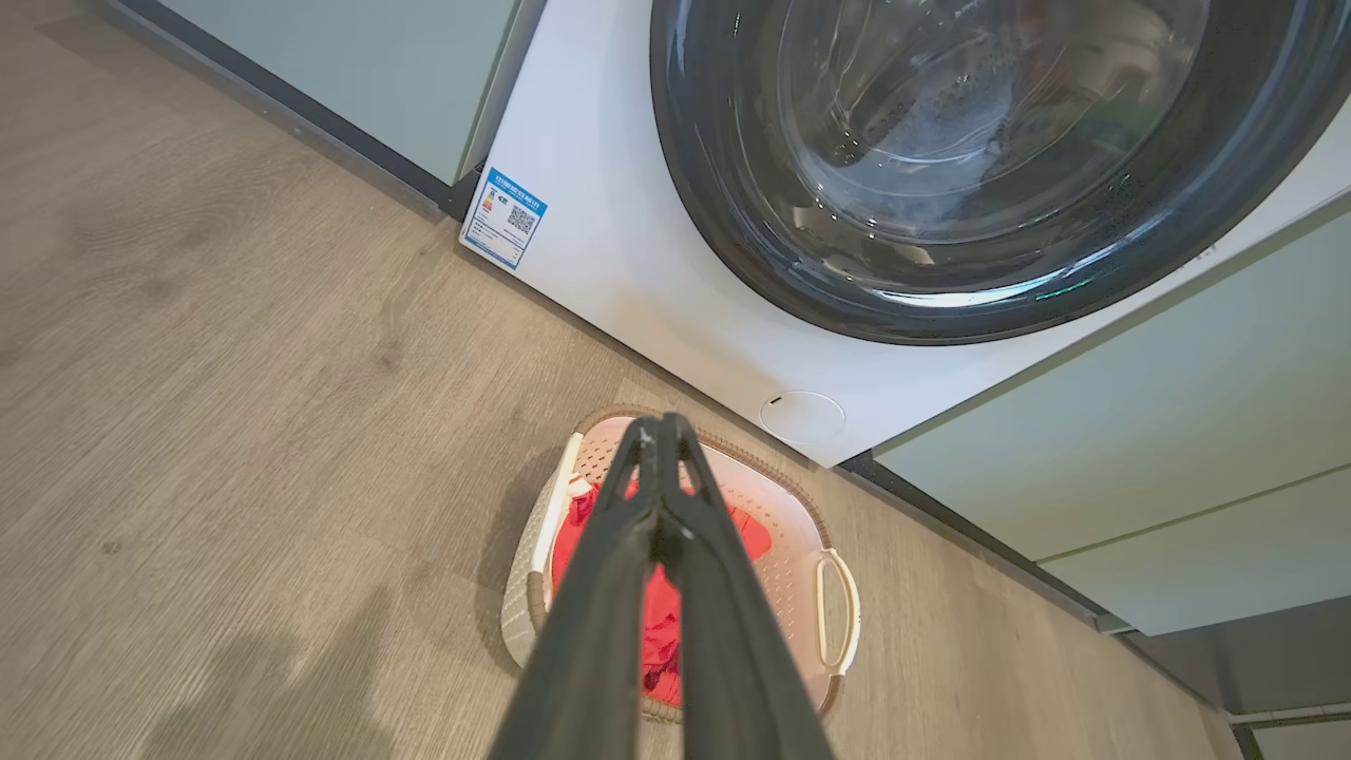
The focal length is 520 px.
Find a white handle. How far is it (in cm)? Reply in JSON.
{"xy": [841, 663], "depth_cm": 43.4}
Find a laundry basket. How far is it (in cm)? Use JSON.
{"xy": [790, 568], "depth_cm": 52.6}
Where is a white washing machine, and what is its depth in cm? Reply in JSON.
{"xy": [847, 196], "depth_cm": 47.1}
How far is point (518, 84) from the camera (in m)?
0.461
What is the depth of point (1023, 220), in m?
0.441
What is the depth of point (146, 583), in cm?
34.2
